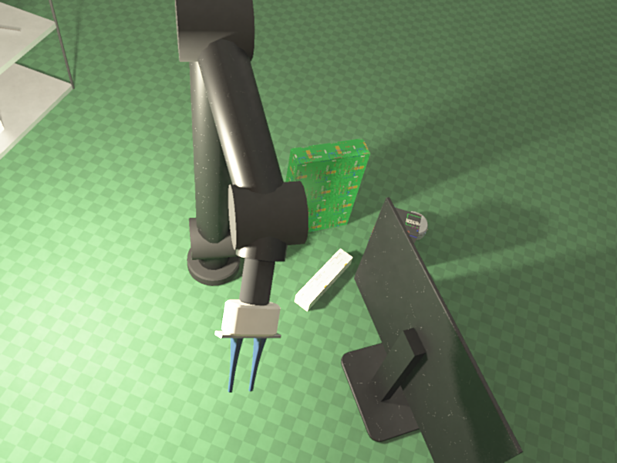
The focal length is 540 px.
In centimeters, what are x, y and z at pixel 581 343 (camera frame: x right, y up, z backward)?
(72.9, -29.7, -144.8)

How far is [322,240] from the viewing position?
60.13 inches

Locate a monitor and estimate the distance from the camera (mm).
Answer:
(419, 359), 1087 mm

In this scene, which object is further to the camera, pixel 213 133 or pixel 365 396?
pixel 365 396

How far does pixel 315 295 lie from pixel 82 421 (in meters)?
0.599

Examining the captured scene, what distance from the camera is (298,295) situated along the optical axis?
4.500 ft

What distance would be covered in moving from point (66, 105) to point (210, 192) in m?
0.851

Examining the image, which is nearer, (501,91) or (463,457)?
(463,457)

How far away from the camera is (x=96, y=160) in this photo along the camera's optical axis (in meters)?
1.581

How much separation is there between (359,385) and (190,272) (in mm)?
507

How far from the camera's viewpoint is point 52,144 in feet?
5.228

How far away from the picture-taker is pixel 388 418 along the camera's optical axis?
1.246 metres

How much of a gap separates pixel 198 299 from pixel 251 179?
2.036ft

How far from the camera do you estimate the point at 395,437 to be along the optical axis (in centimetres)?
122.7

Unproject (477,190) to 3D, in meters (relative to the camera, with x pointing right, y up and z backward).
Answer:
(0.534, 0.128, -1.724)

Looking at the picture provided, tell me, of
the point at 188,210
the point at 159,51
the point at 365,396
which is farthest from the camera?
the point at 159,51

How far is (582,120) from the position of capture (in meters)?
2.011

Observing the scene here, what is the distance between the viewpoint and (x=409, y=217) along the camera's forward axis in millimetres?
1384

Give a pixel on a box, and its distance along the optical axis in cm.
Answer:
[323,279], 140.9 cm
